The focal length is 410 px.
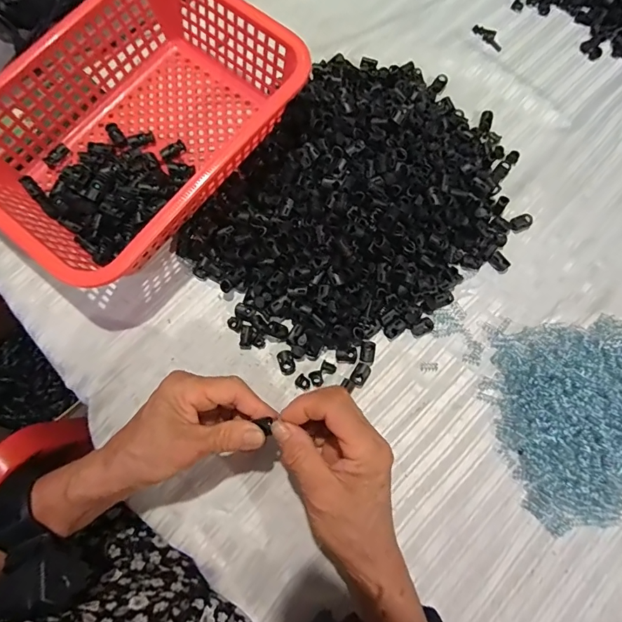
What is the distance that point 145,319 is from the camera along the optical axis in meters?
0.392

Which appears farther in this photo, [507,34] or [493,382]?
[507,34]

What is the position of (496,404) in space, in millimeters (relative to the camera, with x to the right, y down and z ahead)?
(172, 85, 393)

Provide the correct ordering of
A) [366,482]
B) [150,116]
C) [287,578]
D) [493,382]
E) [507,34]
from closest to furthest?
[366,482], [287,578], [493,382], [150,116], [507,34]

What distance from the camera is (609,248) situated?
1.432 ft

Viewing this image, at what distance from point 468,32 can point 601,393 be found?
0.437 metres

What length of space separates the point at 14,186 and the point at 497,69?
0.547 metres

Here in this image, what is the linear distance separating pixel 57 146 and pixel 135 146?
82 millimetres

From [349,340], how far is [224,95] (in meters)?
0.304

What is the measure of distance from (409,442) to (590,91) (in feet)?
1.494

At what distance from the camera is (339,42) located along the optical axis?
0.489m

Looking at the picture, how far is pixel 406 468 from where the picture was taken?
1.245 feet

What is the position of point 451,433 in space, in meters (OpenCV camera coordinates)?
(0.128, 0.111, 0.387)

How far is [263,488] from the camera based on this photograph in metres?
0.364

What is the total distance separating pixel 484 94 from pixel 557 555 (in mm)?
473

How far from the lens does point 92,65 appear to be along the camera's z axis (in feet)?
1.333

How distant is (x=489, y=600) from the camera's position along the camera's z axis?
0.360 metres

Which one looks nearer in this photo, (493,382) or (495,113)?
(493,382)

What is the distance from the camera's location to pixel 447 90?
18.69 inches

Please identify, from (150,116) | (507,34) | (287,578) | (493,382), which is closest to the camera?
(287,578)

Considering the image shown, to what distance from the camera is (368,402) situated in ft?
1.274

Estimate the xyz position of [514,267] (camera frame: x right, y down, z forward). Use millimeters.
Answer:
(207, -45, 425)

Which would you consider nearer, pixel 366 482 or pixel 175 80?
pixel 366 482
